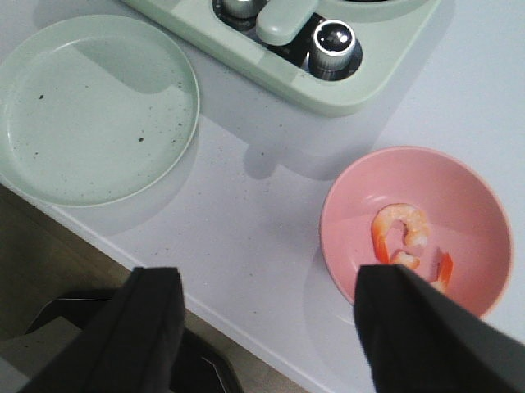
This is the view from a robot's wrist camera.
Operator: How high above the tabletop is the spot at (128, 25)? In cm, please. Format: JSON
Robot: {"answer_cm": 1.7}
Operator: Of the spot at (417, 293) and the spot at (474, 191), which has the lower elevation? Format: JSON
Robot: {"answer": "spot at (474, 191)"}
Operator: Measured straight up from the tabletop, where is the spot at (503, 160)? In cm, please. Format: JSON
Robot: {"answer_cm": 0.0}
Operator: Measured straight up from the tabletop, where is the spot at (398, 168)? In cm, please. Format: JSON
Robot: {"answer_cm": 4.4}
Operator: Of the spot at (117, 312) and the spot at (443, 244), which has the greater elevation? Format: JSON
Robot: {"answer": "spot at (117, 312)"}
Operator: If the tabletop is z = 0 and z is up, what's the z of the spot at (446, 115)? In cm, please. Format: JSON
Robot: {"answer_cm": 0.0}
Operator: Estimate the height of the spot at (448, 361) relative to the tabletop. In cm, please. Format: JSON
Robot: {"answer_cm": 25.8}
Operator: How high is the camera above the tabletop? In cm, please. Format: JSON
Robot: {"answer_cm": 34.1}
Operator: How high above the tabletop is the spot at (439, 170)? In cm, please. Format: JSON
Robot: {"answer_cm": 5.0}
